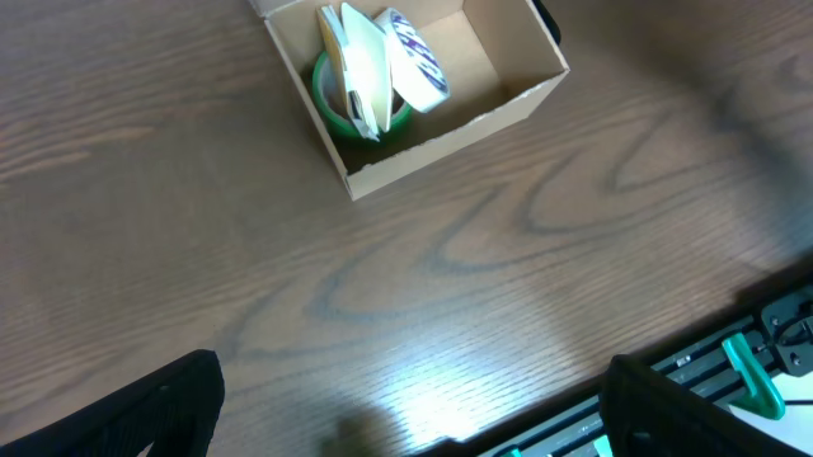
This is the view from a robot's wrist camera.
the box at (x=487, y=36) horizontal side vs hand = Right.
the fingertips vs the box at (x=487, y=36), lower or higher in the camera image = Lower.
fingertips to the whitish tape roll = 11 in.
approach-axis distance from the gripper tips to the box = 15 in.
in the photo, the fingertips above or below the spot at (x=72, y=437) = Above.
